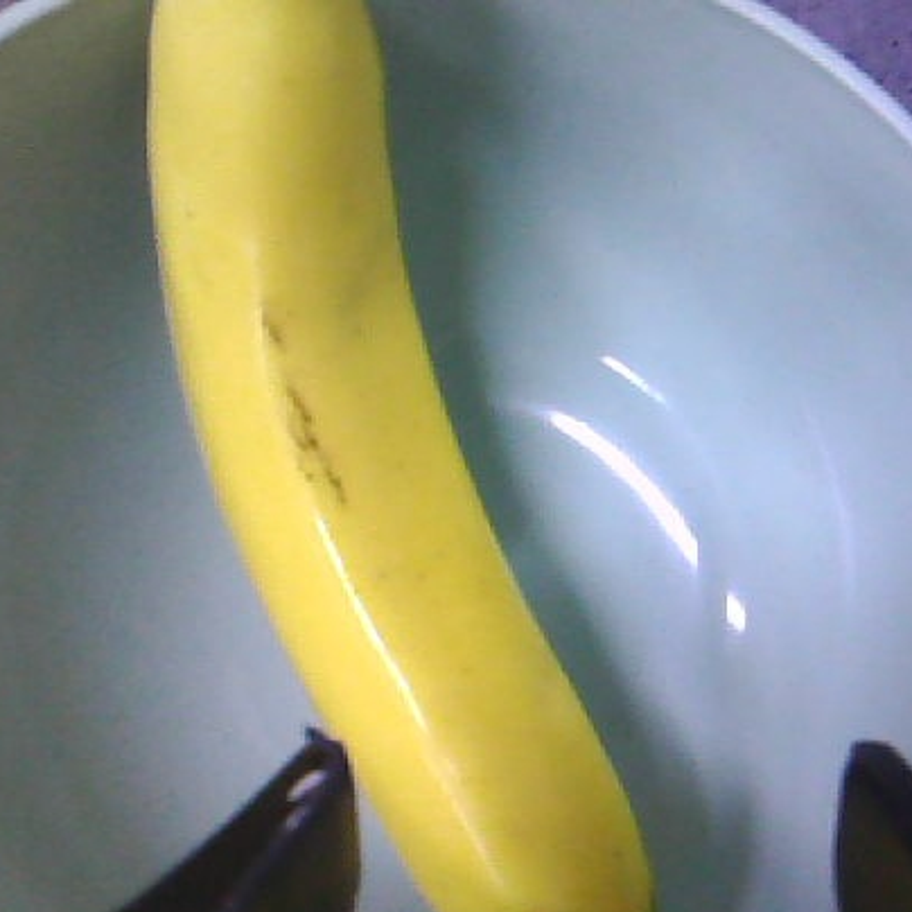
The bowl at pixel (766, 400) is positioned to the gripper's right.
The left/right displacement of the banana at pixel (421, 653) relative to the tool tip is 2.9 cm to the left.
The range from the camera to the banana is 18.0 cm.
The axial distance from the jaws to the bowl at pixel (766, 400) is 11.9 cm.
